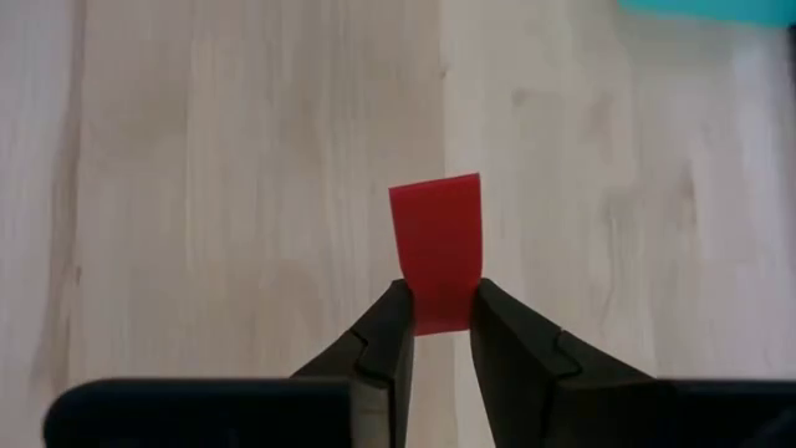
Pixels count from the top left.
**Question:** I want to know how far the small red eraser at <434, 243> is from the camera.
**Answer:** about 93 mm

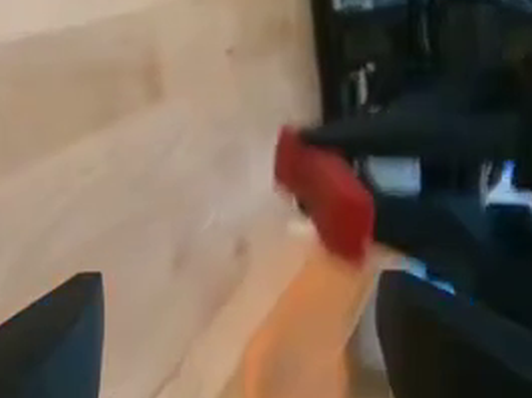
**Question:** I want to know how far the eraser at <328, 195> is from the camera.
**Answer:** about 167 mm

